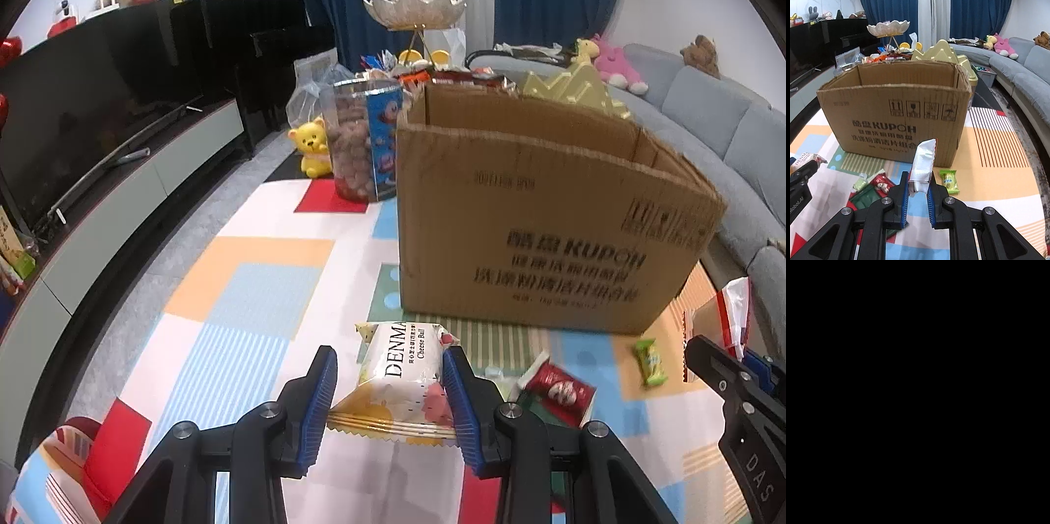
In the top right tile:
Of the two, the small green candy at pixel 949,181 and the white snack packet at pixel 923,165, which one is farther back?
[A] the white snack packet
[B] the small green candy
[B]

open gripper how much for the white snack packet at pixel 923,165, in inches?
0.6 inches.

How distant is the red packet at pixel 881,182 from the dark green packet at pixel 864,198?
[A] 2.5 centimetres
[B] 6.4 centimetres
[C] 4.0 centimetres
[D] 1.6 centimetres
[C]

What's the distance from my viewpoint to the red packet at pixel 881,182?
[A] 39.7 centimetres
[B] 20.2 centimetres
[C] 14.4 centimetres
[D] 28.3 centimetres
[B]

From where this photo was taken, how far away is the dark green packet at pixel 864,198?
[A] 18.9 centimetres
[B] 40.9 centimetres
[A]

